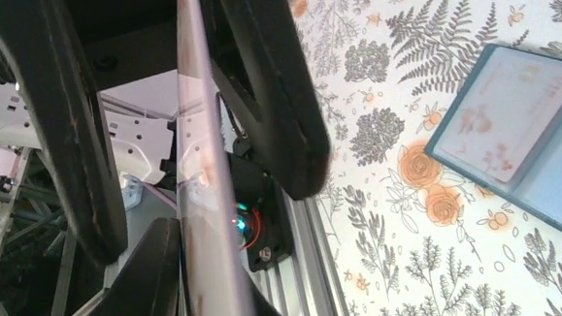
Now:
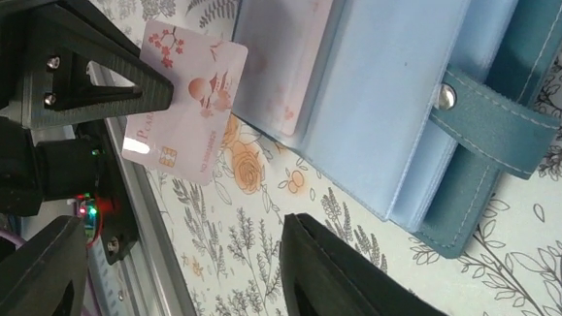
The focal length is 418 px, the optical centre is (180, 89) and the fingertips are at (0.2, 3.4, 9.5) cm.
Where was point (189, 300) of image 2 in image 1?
[345, 310]
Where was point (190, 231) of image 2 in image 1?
[361, 251]
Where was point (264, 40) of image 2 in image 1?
[492, 109]
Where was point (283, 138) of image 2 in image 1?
[497, 183]
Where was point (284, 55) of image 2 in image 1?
[512, 123]
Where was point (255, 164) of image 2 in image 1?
[454, 203]
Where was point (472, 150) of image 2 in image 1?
out of view
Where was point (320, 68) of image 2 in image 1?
[546, 138]
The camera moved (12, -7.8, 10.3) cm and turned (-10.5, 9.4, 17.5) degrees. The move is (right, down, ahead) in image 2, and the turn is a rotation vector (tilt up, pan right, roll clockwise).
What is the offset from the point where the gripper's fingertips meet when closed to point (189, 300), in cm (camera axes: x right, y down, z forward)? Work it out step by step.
Match in image 1: (345, 310)
Lens distortion: small
With the camera's turn undone = (345, 310) rotated by (10.5, -9.4, -17.5) degrees = (303, 170)
Parallax in y = 170 - 300 = -130 px
Pixels from centre = 170 - 89 = 81 px
Depth = (focal length * move down - pixels from centre * move ahead) / parallax = (418 * (-7.8) - 81 * 10.3) / (-130) = (-3260.4 - 834.3) / (-130) = -4094.7 / (-130) = 31.5 cm
Right of the camera = (x - centre x) * depth / focal length = (189 - 180) * 31.5 / 418 = 0.7 cm
Down from the camera = (y - centre y) * depth / focal length = (300 - 89) * 31.5 / 418 = 15.9 cm
From the fingertips = (right, down, depth) - fingertips = (0.7, 15.9, 31.5) - (0.2, 3.4, 9.5) = (0.5, 12.5, 22.0) cm
Between the fingers? no
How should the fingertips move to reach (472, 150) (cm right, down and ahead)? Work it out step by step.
Match in image 1: out of view, so can't triangulate
Estimated depth ≈ 13.8 cm
Right of the camera ≈ 9.8 cm
Down from the camera ≈ 2.1 cm
From the fingertips = (right, down, depth) - fingertips = (9.8, 2.1, 13.8) - (0.2, 3.4, 9.5) = (9.6, -1.3, 4.3) cm
Between the fingers? no
